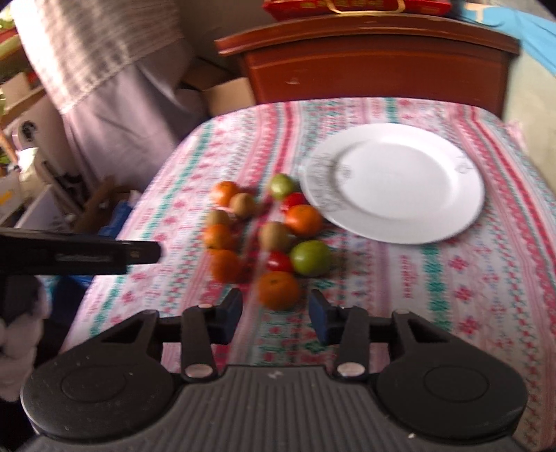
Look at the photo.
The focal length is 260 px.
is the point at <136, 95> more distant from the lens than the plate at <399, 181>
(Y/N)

Y

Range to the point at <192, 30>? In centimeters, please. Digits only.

59.6

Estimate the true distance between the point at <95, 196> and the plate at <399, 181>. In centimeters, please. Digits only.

57.3

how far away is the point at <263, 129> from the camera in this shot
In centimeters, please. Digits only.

39.8

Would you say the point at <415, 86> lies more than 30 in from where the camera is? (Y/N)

N

